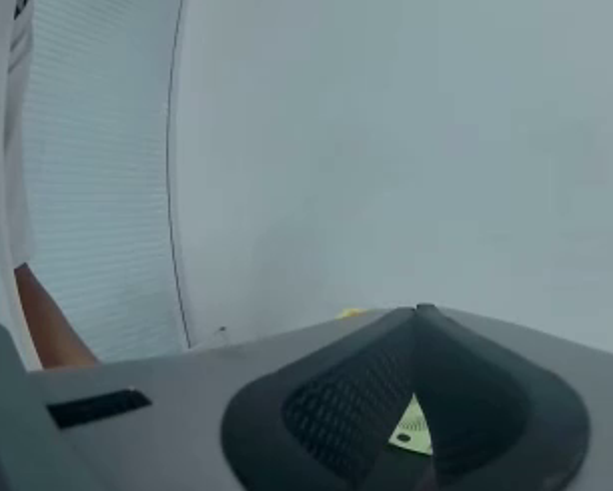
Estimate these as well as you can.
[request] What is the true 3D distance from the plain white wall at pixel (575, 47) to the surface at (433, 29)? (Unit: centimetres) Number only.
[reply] 43.1
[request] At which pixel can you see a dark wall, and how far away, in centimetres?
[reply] Dark wall not found
